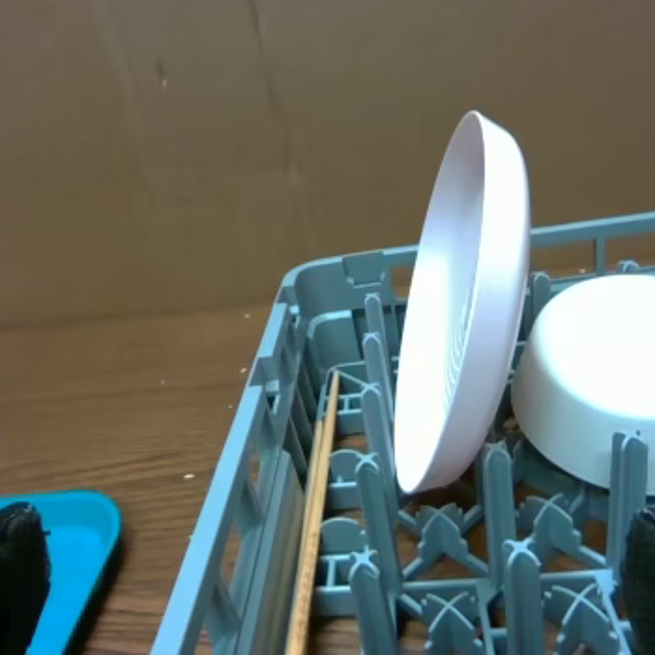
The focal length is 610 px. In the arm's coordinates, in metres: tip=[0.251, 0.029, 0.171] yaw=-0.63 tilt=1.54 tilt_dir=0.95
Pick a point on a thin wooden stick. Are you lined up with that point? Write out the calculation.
Thin wooden stick: at (311, 524)
Spot straight below the gripper: below the picture
Error right in the picture: about -0.040 m
Error up in the picture: about 0.158 m
Picture right, in the arm's axes = (cos(yaw), sin(yaw)) = (cos(-0.63), sin(-0.63)) = (0.808, -0.589)
Picture up, in the arm's axes = (-sin(yaw), cos(yaw)) = (0.589, 0.808)
Move = error right * picture right + error up * picture up = -0.040 * (0.808, -0.589) + 0.158 * (0.589, 0.808) = (0.061, 0.151) m
Goal = tip + move = (0.251, 0.029) + (0.061, 0.151) = (0.312, 0.180) m
Distance to move = sqrt(0.061^2 + 0.151^2) = 0.163 m
Lined up (within 0.02 m)? 0.163 >= 0.02, so no
